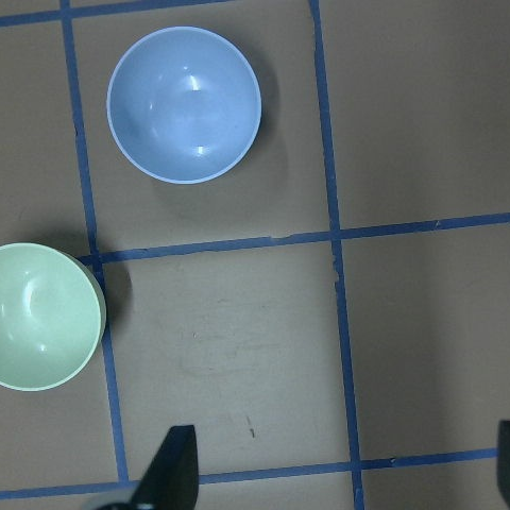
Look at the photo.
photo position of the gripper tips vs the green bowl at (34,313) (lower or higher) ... lower
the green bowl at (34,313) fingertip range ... 17 inches
